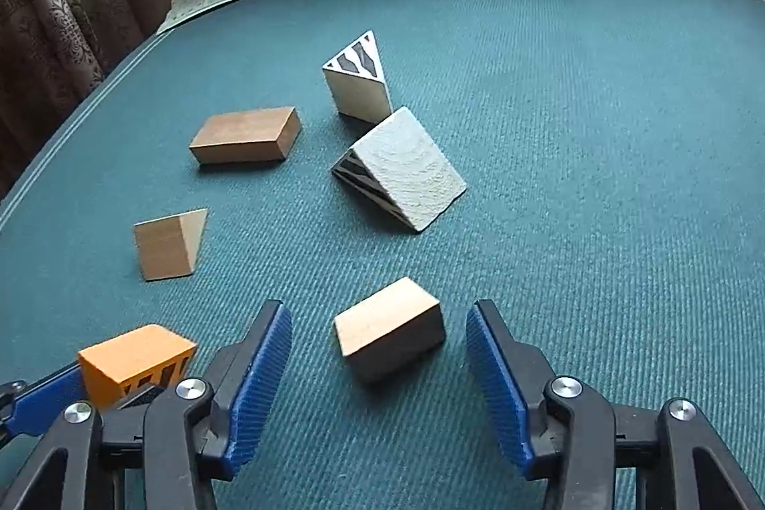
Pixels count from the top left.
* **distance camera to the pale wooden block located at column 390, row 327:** 109 millimeters
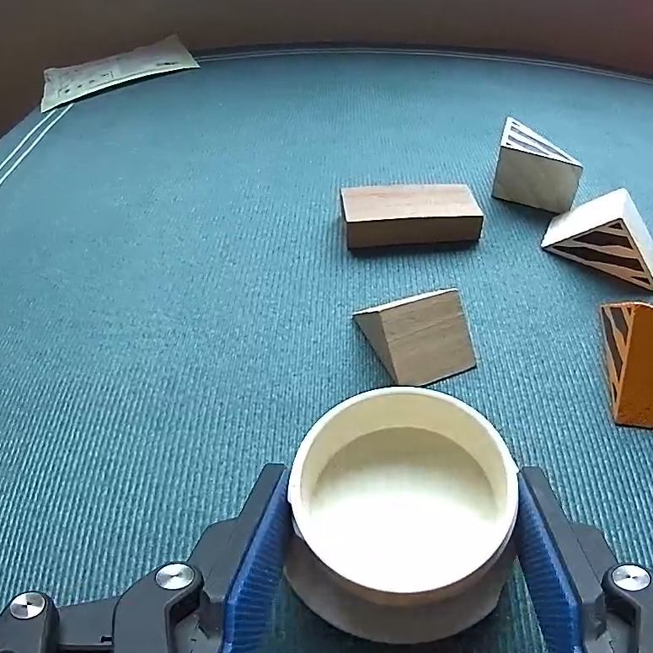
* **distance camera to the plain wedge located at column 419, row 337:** 167 millimeters
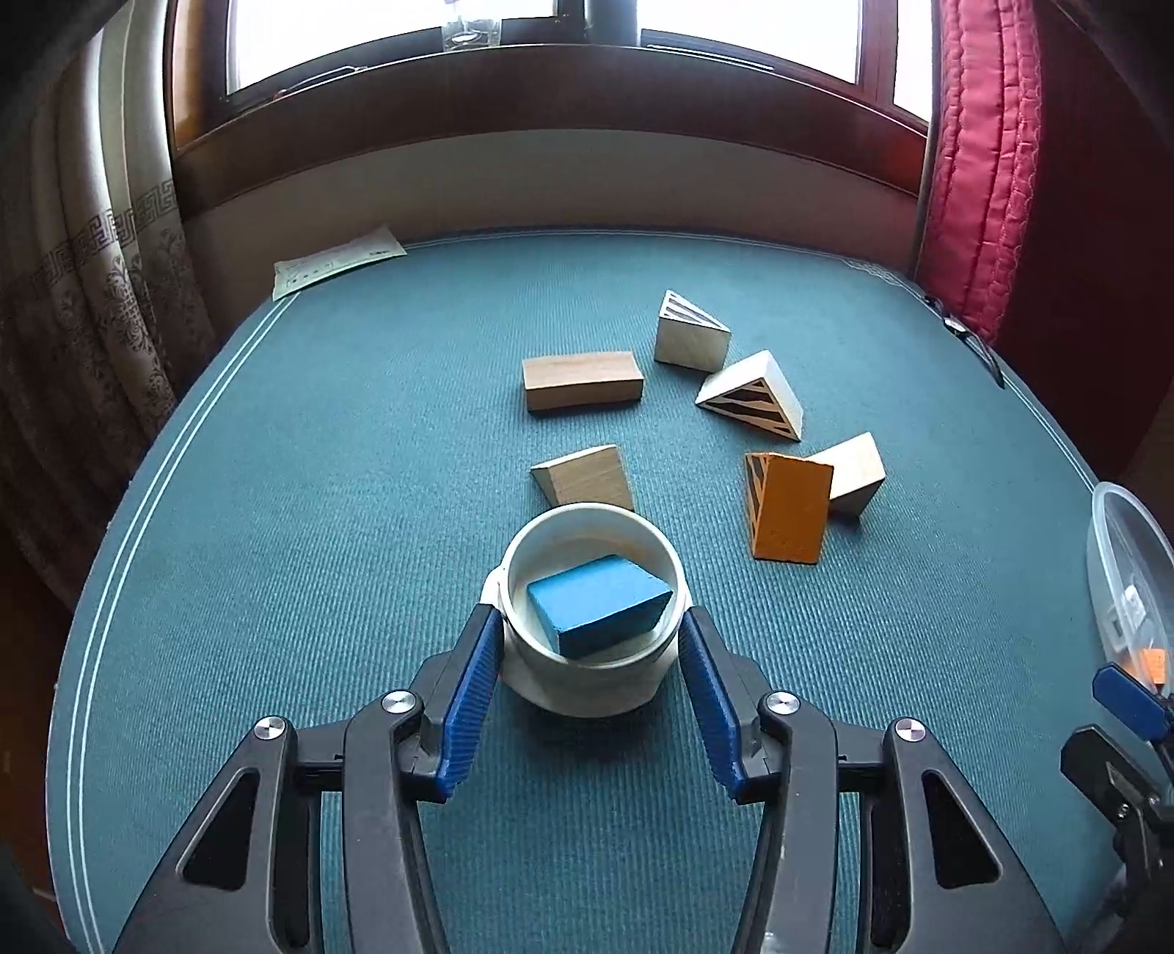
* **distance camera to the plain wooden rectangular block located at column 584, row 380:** 217 millimeters
